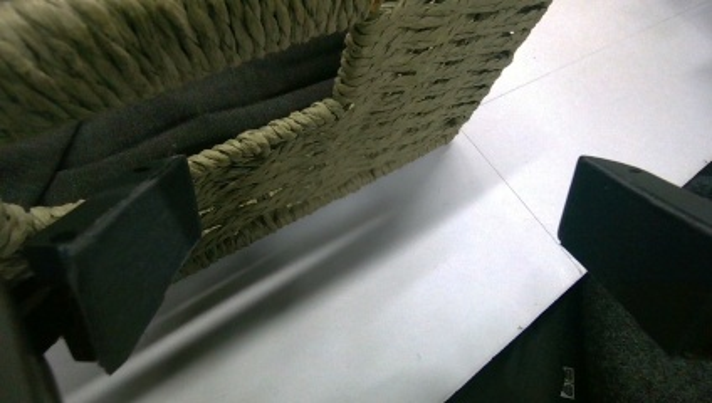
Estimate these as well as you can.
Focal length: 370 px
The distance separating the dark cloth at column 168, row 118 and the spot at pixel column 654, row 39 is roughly 15.0 inches.
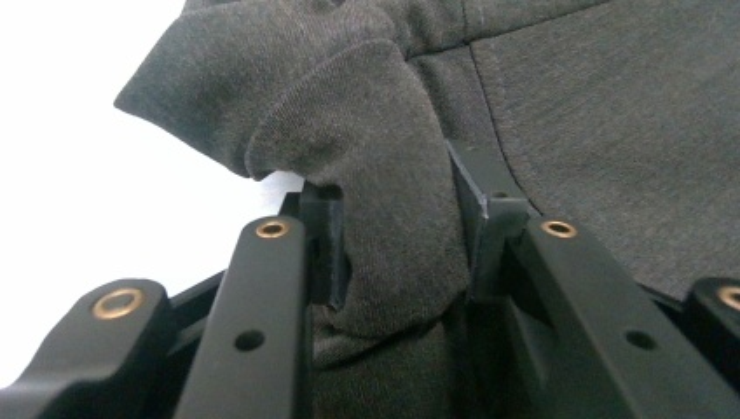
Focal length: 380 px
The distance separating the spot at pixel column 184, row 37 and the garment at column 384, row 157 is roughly 2.0 inches.
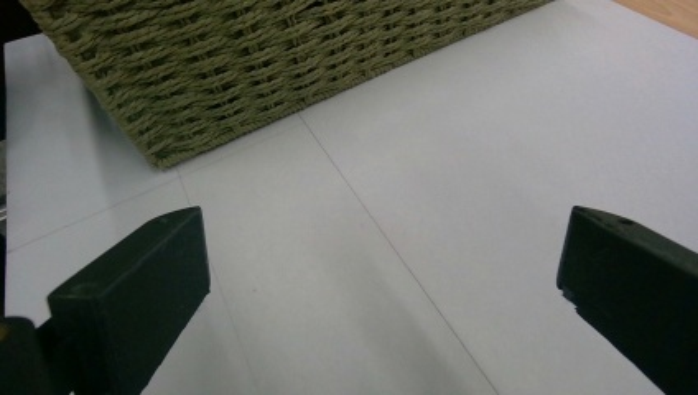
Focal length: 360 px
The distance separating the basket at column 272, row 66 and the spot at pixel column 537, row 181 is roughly 7.0 inches.
